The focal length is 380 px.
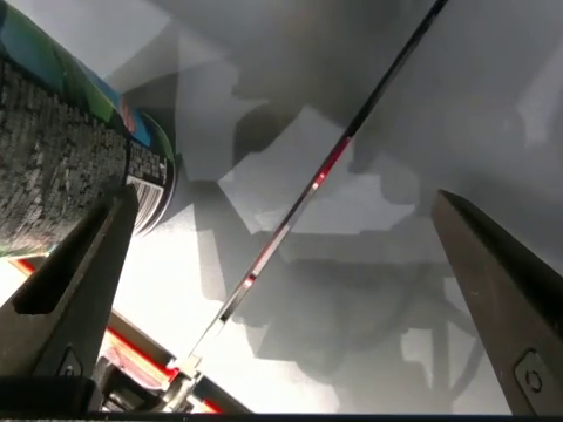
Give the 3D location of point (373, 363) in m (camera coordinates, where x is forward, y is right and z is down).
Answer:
(0.174, 0.041, 0.068)

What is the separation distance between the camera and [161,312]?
7.09 inches

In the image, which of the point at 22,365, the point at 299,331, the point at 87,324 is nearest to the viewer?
the point at 22,365

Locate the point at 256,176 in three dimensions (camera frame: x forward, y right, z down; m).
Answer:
(0.181, -0.012, -0.016)

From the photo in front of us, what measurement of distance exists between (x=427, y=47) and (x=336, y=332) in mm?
140

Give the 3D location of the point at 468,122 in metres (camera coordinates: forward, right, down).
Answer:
(0.184, 0.087, -0.041)

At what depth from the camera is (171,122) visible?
7.10 inches

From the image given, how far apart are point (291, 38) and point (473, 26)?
0.284ft

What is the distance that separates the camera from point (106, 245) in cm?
9.1

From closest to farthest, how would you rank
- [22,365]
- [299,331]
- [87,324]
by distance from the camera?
[22,365] → [87,324] → [299,331]

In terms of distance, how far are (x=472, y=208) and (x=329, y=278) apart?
81mm

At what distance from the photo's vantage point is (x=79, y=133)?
0.090 meters

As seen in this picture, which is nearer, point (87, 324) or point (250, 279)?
point (87, 324)

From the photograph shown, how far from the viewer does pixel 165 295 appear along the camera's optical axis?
0.590ft

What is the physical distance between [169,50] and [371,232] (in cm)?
12.7

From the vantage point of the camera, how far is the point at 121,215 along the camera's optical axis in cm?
10.4

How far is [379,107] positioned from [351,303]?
0.092m

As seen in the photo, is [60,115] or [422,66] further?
[422,66]

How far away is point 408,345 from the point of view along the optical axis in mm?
174

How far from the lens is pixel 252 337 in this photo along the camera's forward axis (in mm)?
176

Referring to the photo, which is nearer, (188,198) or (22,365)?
(22,365)

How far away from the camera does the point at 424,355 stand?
174 mm
